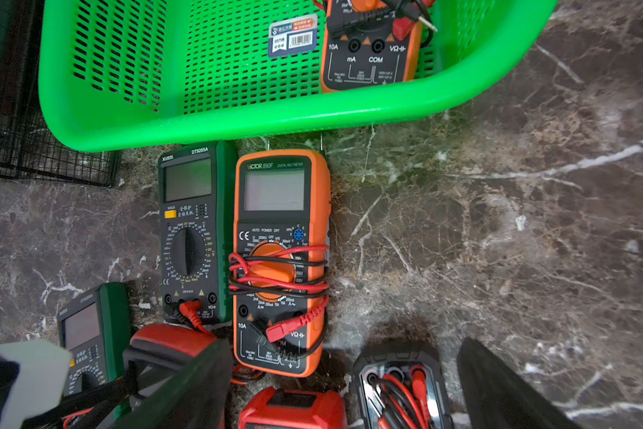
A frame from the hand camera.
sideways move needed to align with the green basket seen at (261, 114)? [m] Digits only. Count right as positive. -0.049
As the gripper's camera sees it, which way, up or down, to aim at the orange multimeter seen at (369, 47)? up
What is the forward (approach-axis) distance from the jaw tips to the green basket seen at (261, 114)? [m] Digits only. 0.088
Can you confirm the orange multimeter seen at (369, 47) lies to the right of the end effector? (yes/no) Yes.
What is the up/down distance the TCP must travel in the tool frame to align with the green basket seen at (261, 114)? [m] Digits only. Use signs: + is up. 0.074
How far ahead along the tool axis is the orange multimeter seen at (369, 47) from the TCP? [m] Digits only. 0.161
